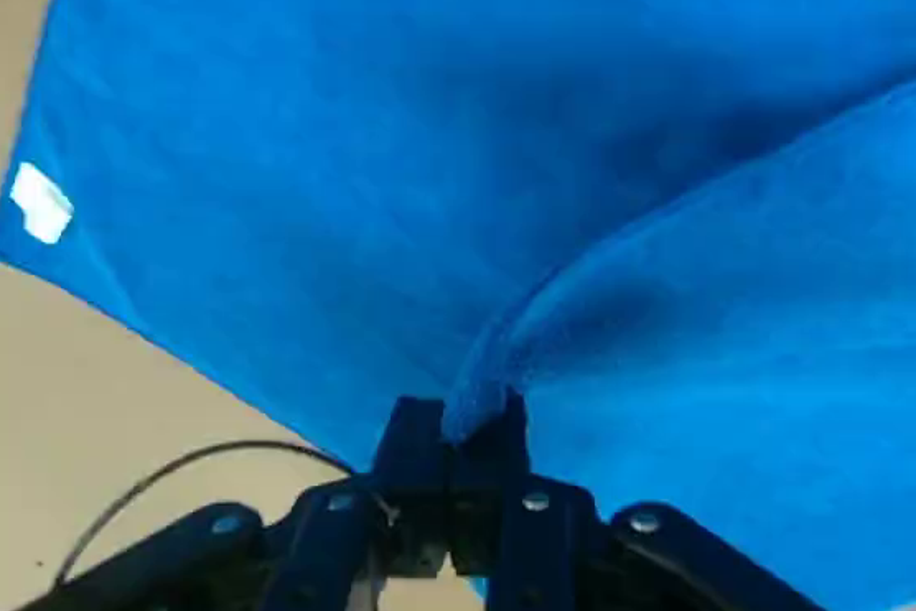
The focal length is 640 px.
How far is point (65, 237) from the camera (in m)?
0.304
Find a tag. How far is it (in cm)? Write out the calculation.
Location: (38, 203)
Endpoints: (14, 181), (63, 230)
Apparent size = √((63 - 14)² + (230 - 181)²) = 69 px
Actual size ≈ 3.1 cm
Depth = focal length × actual size / apparent size = 640 × 3.1 / 69 = 28.8 cm
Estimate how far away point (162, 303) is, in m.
0.309
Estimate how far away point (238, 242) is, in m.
0.286
